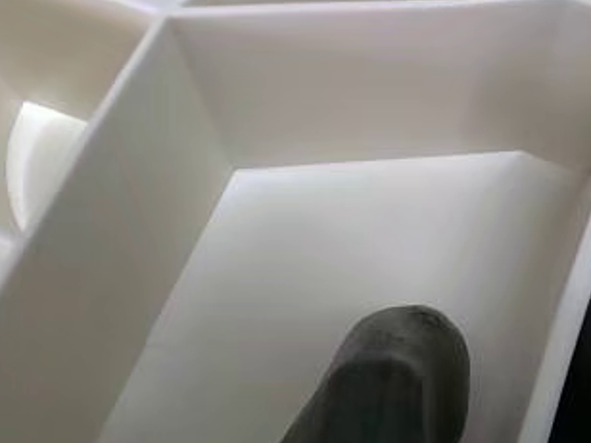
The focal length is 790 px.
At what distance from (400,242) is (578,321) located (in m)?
0.06

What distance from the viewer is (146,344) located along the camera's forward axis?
130mm

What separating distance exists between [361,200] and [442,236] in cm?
1.6

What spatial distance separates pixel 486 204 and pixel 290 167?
0.04m

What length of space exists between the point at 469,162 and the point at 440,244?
0.052ft

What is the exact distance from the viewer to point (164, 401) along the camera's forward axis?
4.89 inches

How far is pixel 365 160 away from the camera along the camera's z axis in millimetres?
136

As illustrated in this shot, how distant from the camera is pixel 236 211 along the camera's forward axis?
0.455ft

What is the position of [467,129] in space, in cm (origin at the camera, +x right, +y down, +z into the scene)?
(2.8, -1.5, 12.4)

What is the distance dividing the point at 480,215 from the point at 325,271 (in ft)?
0.09

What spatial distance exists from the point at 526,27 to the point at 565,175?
32 mm

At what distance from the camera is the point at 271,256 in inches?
5.23

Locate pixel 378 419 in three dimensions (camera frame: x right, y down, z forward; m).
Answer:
(0.007, 0.017, 0.066)

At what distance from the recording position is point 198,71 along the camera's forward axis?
0.400ft

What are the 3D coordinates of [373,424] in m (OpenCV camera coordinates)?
(0.007, 0.018, 0.066)

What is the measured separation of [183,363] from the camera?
0.416ft

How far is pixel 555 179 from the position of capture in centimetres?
12.2

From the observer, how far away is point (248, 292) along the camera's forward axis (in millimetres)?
130
